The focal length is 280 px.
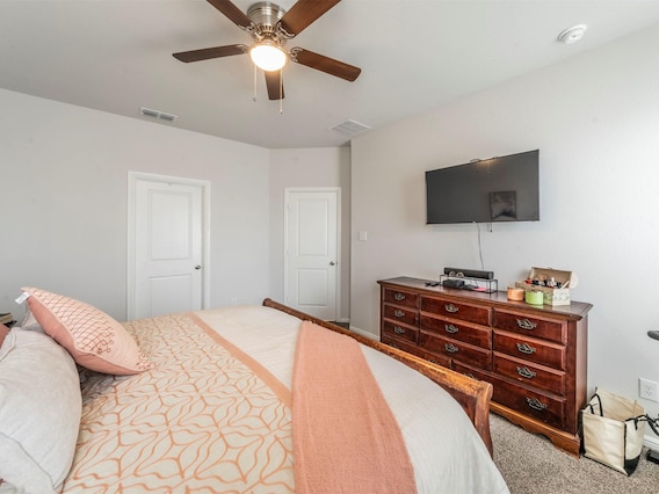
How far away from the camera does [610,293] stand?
182 cm

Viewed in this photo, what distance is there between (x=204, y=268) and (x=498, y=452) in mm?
3525

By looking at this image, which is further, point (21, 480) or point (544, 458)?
point (544, 458)

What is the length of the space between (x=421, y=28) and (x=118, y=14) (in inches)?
71.7

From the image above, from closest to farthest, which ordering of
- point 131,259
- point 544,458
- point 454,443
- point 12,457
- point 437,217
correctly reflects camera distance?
point 12,457, point 454,443, point 544,458, point 437,217, point 131,259

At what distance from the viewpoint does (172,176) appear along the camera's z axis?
3.50 metres

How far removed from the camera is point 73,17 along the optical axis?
176 cm

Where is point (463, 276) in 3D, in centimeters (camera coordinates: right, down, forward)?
(117, 26, 242)

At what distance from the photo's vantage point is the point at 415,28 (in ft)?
5.71

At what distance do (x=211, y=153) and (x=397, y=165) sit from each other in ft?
7.93

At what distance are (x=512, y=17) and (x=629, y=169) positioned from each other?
1.21 meters

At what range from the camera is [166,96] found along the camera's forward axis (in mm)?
2729

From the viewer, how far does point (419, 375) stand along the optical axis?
117 cm

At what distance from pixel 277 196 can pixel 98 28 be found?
2608 millimetres

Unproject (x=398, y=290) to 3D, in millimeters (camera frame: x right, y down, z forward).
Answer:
(642, 402, 2584)

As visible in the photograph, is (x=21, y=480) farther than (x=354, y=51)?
No

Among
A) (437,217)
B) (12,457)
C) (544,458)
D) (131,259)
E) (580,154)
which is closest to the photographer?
(12,457)

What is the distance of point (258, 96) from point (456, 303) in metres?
2.53

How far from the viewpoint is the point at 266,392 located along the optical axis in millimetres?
1038

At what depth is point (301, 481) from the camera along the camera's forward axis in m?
0.66

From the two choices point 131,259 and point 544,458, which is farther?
point 131,259

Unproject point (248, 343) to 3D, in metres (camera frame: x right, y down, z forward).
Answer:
(-0.42, 0.51, 1.50)

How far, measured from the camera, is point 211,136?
3763 millimetres
